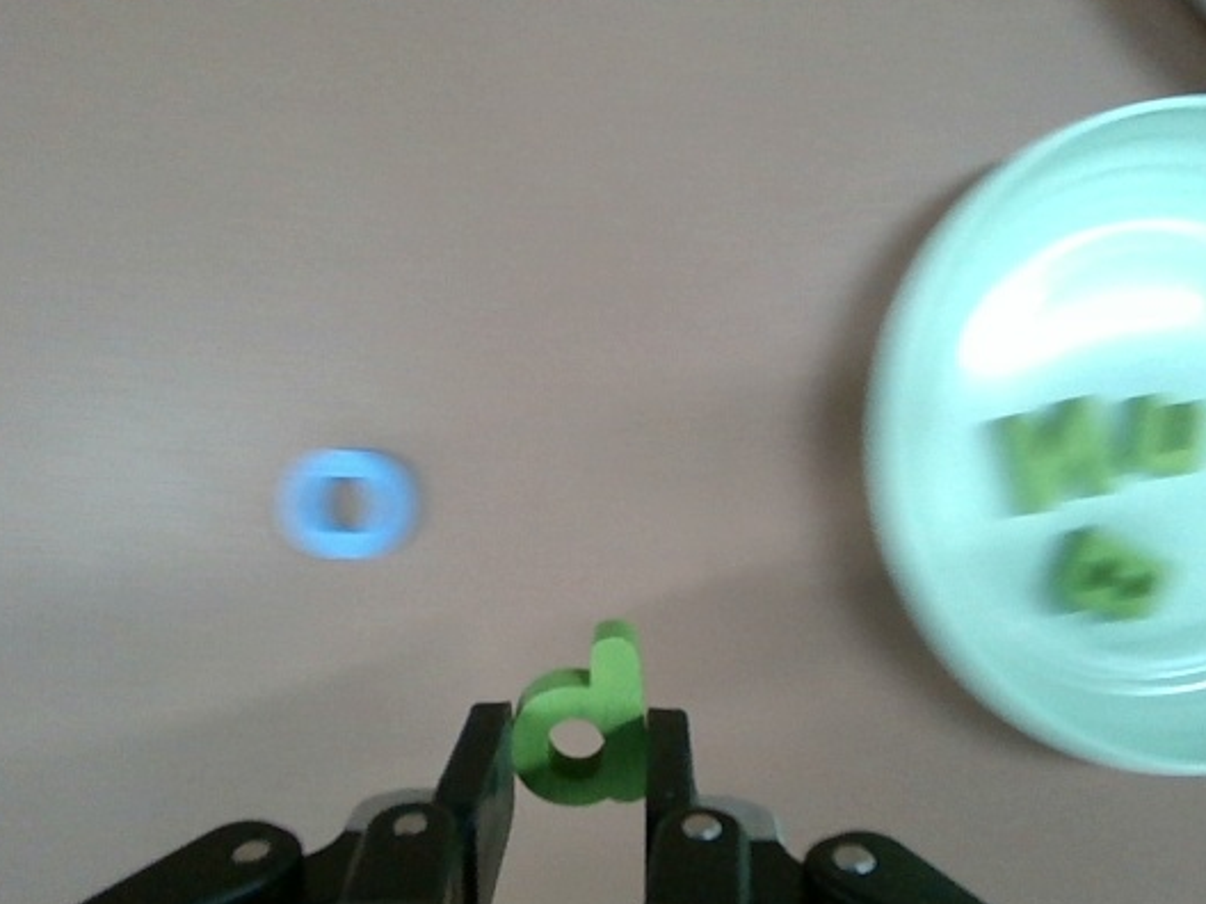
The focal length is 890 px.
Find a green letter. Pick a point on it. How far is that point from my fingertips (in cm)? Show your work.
Where the fingertips would meet: pixel (577, 784), depth ≈ 16.4 cm
Green letter: pixel (604, 692), depth ≈ 15.2 cm
Ahead = object depth − fingertip depth = 15.2 − 16.4 = -1.2 cm
Right of the fingertips ≈ 0.5 cm
Down from the fingertips ≈ -2.1 cm
Straight-line distance = √(ahead² + right² + down²) = √((-1.2)² + 0.5² + (-2.1)²) = 2.5 cm
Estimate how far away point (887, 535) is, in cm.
28.0
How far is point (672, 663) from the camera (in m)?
0.278
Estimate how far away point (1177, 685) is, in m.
0.277
